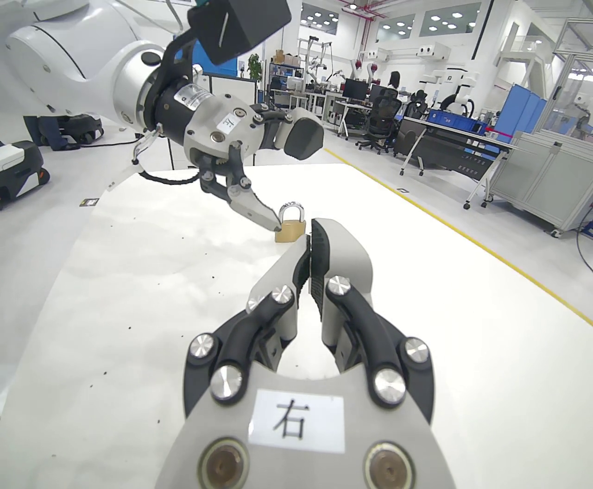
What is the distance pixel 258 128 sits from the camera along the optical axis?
207mm

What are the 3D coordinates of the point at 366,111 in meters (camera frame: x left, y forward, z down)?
(-1.316, 4.660, -2.561)

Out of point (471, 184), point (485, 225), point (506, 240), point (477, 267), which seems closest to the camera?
point (477, 267)

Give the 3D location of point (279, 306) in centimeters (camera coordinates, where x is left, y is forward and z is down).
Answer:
(0.9, 8.3, 2.8)

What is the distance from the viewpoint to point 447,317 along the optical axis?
242 mm

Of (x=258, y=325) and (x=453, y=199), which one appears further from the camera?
(x=453, y=199)

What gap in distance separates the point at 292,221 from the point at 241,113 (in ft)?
0.512

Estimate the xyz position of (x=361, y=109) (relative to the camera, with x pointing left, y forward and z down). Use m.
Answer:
(-1.213, 4.679, -2.611)

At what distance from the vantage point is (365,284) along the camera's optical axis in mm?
98

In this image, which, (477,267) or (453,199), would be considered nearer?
(477,267)

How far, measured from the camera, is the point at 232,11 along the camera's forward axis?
0.382 feet

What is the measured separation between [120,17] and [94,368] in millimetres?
290

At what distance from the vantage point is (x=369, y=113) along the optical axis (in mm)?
4326

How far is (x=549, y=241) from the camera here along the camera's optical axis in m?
2.022

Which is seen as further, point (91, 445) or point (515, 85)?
point (515, 85)

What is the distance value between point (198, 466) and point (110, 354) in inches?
7.76

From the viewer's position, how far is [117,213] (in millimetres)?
349

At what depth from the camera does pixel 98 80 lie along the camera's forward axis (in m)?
0.157

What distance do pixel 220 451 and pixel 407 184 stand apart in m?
3.193

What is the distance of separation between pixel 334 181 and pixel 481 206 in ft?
9.148

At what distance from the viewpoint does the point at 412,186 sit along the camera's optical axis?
112.25 inches

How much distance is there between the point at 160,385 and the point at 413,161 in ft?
14.788

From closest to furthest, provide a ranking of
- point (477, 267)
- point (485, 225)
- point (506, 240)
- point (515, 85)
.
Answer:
point (477, 267) → point (506, 240) → point (485, 225) → point (515, 85)
